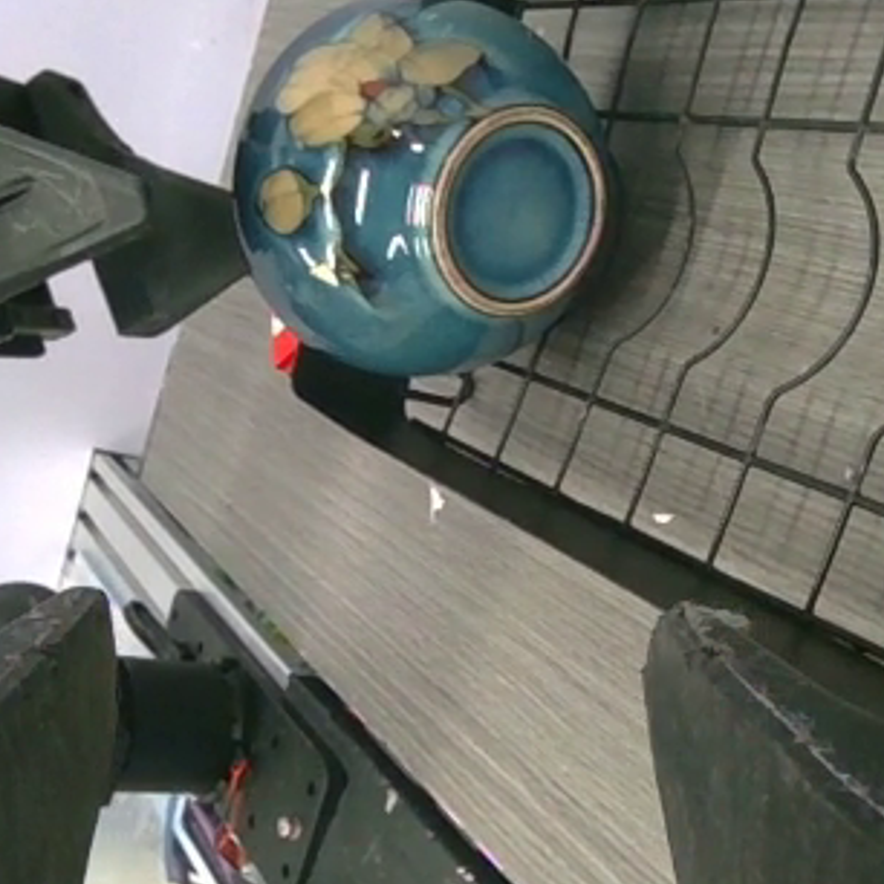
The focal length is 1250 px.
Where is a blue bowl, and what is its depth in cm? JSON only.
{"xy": [423, 180], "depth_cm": 34.2}
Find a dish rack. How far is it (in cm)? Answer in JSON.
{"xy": [847, 417], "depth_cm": 33.6}
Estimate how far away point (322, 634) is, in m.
0.562
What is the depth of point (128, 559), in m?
0.765
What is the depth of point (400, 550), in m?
0.515
